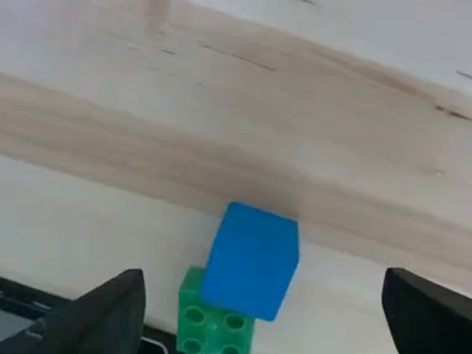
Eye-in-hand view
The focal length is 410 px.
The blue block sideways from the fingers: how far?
Left 5 mm
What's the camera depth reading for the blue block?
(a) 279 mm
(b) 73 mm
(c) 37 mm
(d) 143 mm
(d)
